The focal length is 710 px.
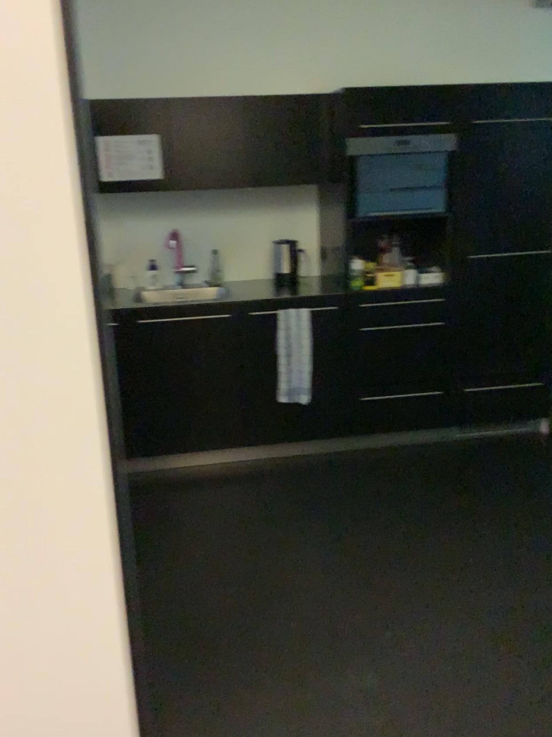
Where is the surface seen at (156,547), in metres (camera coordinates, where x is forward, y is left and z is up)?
(2.99, 0.50, -0.75)

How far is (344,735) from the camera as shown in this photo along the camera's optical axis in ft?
6.57

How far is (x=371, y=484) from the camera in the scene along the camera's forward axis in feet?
11.5

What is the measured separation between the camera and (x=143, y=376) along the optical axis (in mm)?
3569

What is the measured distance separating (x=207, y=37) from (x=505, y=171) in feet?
5.65

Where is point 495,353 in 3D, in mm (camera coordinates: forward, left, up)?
(3831, -1186, 83)

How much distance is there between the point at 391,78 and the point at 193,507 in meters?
2.57

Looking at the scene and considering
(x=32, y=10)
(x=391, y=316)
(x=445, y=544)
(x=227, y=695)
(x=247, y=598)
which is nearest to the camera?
(x=32, y=10)

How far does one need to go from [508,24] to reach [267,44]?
139 centimetres

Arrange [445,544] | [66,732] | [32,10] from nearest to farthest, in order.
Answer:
[32,10] → [66,732] → [445,544]

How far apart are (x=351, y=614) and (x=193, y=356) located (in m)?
1.56

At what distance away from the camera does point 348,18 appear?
12.5 ft

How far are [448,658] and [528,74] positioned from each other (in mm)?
3266

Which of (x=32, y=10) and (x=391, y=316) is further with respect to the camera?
(x=391, y=316)

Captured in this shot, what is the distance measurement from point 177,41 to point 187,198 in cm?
82

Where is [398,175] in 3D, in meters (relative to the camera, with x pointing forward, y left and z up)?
(3.50, -0.61, 0.96)

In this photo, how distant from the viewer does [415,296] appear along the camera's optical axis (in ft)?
12.1

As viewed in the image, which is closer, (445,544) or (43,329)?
(43,329)

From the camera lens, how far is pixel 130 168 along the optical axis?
11.4 feet

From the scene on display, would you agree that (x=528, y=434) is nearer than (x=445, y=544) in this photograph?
No

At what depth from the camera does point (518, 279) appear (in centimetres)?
373

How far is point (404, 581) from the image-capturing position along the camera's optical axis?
2700 millimetres

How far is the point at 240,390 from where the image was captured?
367 centimetres
